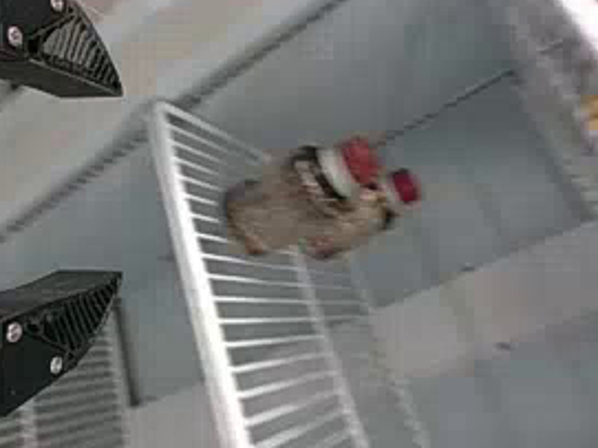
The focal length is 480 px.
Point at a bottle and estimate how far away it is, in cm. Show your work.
Location: (279, 204)
Opposite edges: (233, 233), (374, 150)
Span in the image = √((374 - 233)² + (233 - 150)²) = 164 px
Actual span ≈ 12.8 cm
Depth = focal length · actual span / span in the image = 480 · 12.8 / 164 = 37.5 cm
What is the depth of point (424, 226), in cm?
60.7
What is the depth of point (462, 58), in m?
0.51
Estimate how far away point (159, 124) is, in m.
0.40
